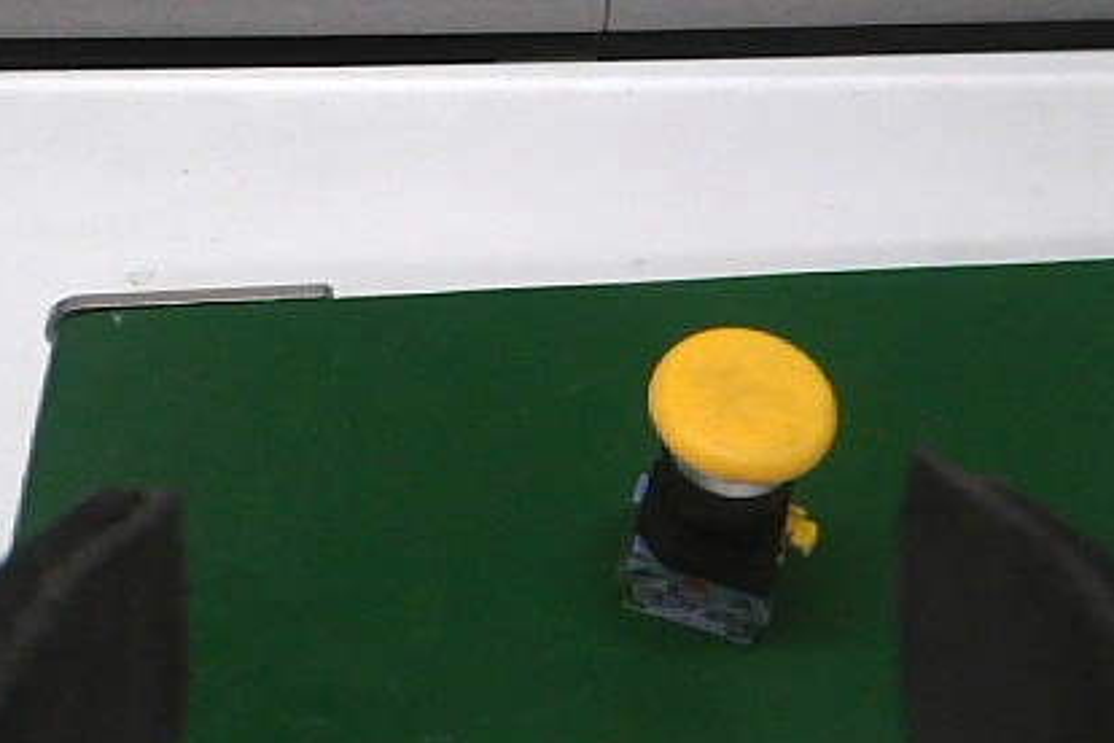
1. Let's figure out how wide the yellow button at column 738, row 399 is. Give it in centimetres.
3.8
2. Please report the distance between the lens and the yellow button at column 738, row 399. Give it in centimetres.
26.7
